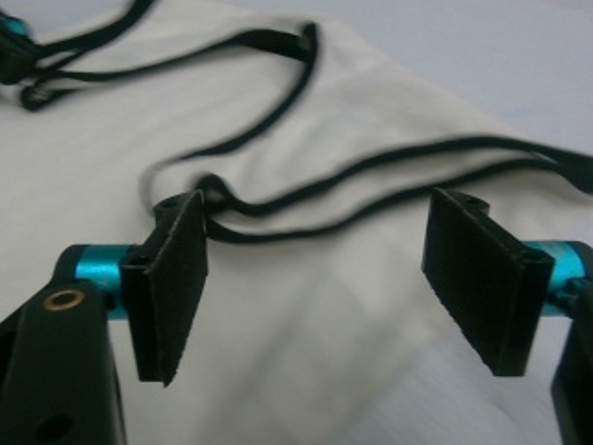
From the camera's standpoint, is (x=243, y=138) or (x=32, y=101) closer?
(x=243, y=138)

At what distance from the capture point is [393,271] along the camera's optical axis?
0.147m

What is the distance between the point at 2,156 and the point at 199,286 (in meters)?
0.167

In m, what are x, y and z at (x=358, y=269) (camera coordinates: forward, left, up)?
(0.148, -0.022, -0.017)

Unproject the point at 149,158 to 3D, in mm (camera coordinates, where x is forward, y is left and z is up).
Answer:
(189, 71, 31)

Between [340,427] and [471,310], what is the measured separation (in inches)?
2.13

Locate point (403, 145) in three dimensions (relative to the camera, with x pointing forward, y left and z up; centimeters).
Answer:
(19.3, -5.0, 3.6)

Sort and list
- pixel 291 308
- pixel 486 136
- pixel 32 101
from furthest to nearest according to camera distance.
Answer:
pixel 32 101 > pixel 486 136 > pixel 291 308

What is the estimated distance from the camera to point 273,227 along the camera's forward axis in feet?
0.525

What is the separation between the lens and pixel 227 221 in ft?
0.527

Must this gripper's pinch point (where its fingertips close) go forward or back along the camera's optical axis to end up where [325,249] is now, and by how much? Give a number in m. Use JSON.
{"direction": "forward", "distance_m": 0.041}

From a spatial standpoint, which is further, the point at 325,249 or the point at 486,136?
the point at 486,136

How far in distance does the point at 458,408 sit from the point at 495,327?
5.3cm

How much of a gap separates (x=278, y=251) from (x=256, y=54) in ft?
0.528

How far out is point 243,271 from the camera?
14.6 centimetres

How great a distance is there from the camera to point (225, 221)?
0.161 meters

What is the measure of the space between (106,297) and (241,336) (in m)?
0.066

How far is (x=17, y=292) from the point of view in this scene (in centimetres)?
13.9

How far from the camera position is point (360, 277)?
0.145 meters

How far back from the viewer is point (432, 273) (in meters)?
0.100

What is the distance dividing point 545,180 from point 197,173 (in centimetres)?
15.2

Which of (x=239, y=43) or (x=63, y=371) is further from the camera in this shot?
(x=239, y=43)

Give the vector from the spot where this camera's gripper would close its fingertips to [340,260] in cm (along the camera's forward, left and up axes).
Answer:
(3.7, -1.3, -0.8)

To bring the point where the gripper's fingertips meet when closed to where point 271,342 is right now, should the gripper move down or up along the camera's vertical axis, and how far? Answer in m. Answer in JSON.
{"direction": "down", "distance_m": 0.032}

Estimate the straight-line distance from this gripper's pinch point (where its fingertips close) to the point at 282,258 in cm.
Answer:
4.0

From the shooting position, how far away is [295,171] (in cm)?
18.0

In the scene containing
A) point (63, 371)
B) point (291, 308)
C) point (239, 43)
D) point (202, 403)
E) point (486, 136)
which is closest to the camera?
point (63, 371)
